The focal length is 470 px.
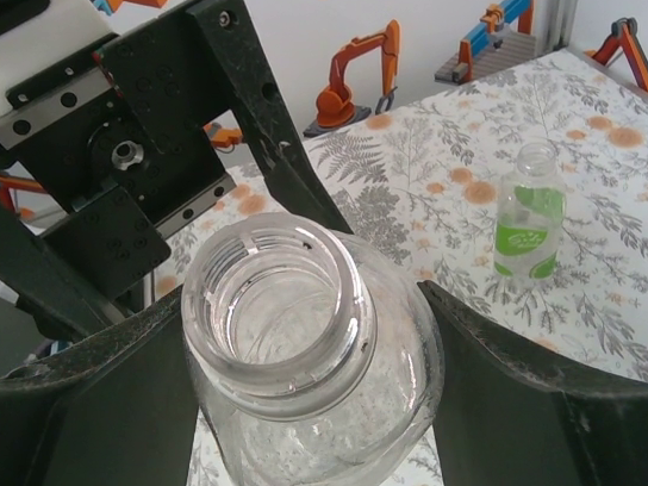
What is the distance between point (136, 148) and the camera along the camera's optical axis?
0.682 ft

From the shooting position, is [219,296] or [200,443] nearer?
[219,296]

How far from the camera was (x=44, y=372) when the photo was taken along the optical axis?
74 millimetres

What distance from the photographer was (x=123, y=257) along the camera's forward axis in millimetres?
215

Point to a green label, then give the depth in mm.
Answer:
[530, 235], 420 mm

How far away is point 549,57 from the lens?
0.743 metres

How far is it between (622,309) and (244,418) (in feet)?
1.518

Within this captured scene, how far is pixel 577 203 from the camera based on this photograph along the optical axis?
0.544 m

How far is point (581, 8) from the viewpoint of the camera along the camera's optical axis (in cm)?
73.3

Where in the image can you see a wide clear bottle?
(296, 350)

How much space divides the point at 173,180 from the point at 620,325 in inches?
16.74

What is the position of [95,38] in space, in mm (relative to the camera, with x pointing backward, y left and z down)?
(-179, 89, -80)

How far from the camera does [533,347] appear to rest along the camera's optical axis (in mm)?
92

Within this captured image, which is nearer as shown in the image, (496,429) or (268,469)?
(496,429)

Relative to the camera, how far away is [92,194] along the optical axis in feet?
0.664

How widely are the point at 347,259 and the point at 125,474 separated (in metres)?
0.057

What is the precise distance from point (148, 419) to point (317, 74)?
712 millimetres

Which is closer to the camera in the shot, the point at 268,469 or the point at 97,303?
the point at 268,469

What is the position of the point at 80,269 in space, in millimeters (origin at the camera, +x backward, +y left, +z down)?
(-205, 107, 12)
